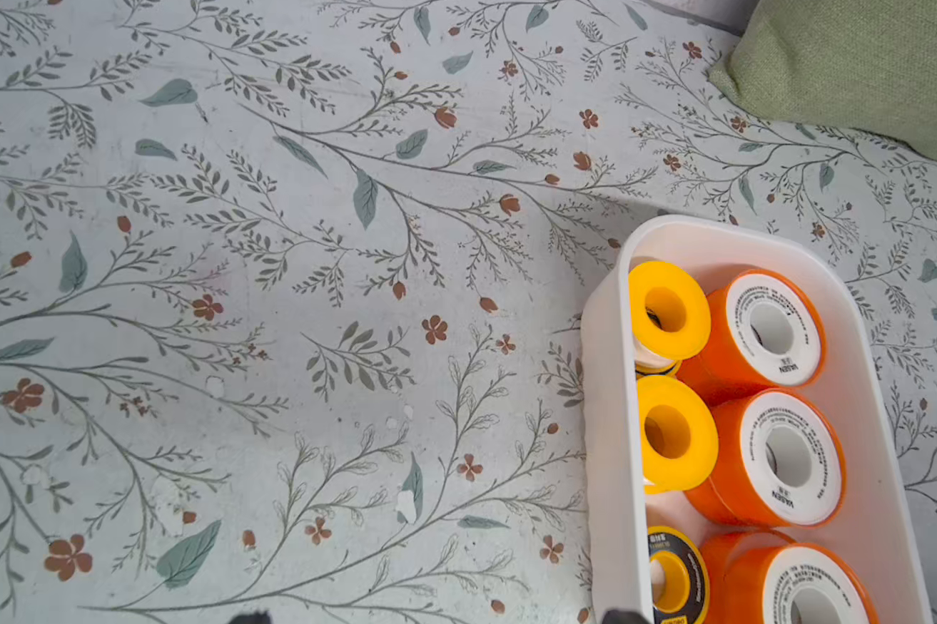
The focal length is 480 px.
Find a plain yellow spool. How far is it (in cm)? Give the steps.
Pixel: (679, 444)
Edges: (674, 378), (682, 490)
Apparent span = √((682 - 674)² + (490 - 378)²) = 112 px
True span ≈ 5.7 cm
Distance from the camera = focal length × true span / apparent span = 480 × 5.7 / 112 = 24.4 cm
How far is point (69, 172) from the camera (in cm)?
26.2
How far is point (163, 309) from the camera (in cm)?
25.3
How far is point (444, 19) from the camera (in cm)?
35.6
